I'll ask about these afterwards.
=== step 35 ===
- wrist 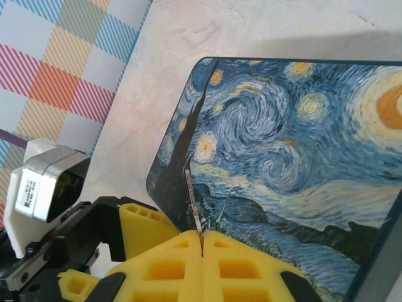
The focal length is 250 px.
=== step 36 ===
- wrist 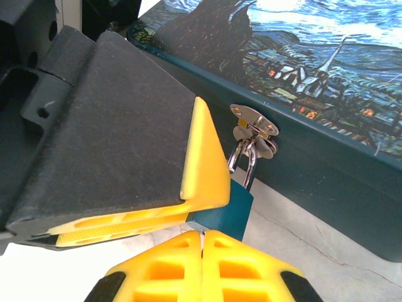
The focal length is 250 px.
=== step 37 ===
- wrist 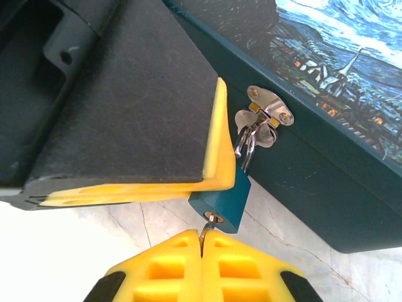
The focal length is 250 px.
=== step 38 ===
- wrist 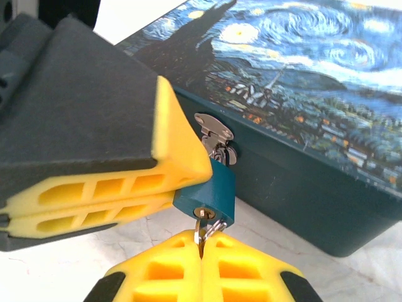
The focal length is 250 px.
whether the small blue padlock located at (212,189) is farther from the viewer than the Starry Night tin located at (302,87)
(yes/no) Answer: No
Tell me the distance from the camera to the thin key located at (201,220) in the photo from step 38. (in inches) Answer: 3.6
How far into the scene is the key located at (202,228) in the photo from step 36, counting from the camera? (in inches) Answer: 3.8
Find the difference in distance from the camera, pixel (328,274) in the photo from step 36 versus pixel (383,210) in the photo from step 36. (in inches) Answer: 1.1
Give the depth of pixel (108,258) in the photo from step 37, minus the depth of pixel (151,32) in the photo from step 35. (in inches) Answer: -16.2
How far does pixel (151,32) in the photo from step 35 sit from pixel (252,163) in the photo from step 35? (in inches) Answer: 19.5
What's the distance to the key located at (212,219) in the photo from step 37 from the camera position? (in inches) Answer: 3.8
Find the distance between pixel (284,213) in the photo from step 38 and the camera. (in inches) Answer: 5.4
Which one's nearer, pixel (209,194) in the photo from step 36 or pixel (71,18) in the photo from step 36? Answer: pixel (209,194) in the photo from step 36
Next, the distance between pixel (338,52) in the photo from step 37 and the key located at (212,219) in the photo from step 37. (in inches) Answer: 3.3
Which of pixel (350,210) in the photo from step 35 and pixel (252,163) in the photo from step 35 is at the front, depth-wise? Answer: pixel (350,210) in the photo from step 35
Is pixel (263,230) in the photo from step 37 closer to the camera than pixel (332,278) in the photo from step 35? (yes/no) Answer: No
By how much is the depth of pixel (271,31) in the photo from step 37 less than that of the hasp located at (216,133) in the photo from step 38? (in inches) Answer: 0.9
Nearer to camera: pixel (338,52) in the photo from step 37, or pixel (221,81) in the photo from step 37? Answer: pixel (221,81) in the photo from step 37
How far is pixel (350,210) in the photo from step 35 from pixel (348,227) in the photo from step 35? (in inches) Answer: 0.3
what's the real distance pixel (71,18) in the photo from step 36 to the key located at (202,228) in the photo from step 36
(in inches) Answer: 3.9
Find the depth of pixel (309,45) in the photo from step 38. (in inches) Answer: 5.2
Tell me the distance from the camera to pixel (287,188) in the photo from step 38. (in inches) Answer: 4.7
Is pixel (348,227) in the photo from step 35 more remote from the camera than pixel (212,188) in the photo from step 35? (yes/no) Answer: No
